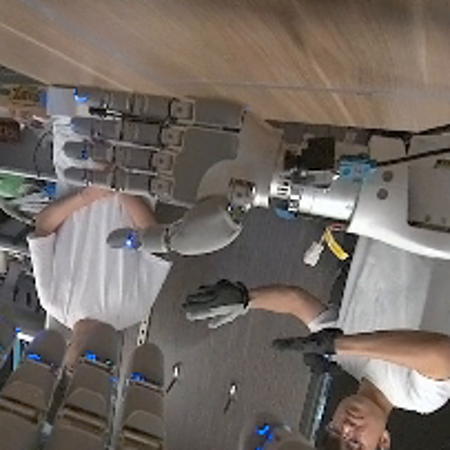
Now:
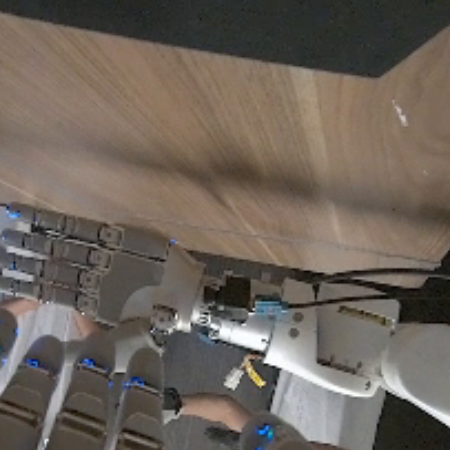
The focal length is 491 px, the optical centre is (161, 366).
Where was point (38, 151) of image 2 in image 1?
[101, 7]
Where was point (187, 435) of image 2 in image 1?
[249, 326]
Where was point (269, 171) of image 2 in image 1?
out of view
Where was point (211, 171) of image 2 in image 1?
out of view
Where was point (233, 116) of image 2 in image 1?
out of view
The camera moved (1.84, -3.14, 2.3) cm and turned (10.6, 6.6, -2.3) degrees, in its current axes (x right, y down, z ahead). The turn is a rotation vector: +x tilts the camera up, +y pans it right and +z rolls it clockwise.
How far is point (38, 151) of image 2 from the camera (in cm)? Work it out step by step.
Match in image 1: (101, 7)
Lens distortion: small, but non-square pixels can throw off triangulation
Depth by eye ~ 48.2 cm
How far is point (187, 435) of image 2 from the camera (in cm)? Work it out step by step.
Match in image 1: (249, 326)
Lens distortion: small, but non-square pixels can throw off triangulation
Depth by eye ~ 218.0 cm
